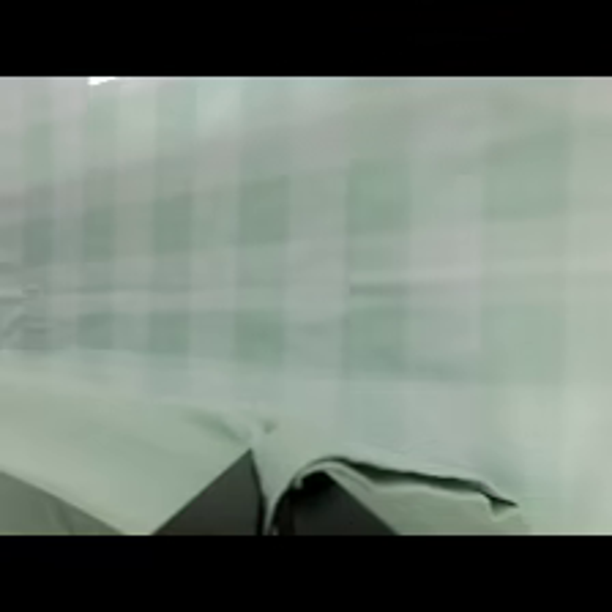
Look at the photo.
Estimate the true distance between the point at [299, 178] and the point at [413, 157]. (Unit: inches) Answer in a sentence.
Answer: It comes to 2.9 inches.
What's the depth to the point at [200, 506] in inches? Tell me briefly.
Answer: Depth: 5.7 inches.
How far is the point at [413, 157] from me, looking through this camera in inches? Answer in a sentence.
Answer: I'd estimate 13.2 inches.
